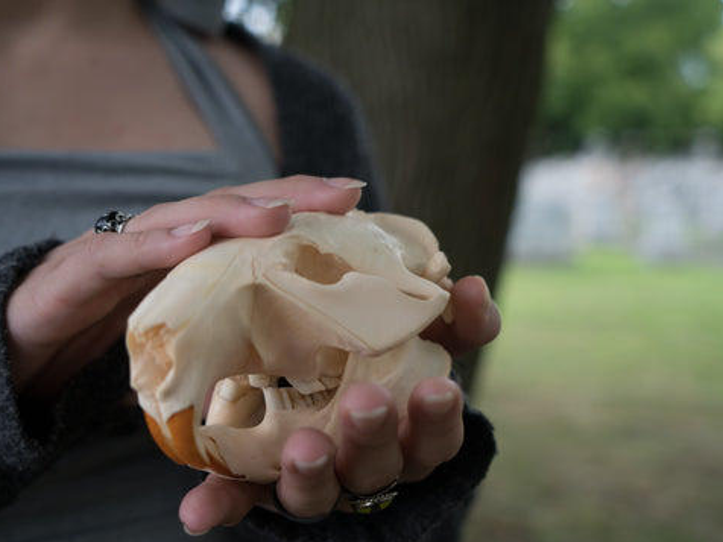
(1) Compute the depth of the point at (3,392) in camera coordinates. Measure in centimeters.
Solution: 38.4 cm.
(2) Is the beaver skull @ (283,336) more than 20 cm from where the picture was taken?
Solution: Yes.
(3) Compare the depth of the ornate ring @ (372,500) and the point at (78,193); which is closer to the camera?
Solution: The ornate ring @ (372,500).
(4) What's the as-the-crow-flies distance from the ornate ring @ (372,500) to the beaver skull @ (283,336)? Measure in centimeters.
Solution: 6.6 cm.
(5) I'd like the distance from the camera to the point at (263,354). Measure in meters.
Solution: 0.368 m.
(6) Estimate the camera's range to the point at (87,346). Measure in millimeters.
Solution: 416 mm.
